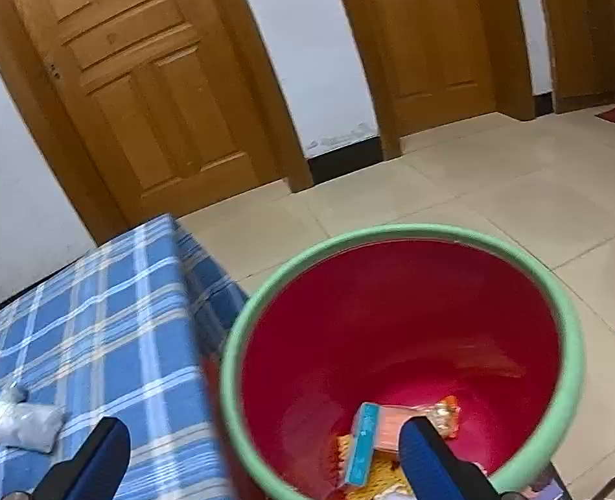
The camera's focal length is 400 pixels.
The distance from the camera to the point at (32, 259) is 1.512 metres.
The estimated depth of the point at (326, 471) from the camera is 0.373 metres.
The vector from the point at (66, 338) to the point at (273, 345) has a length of 0.194 metres.
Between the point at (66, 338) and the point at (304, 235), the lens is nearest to the point at (66, 338).
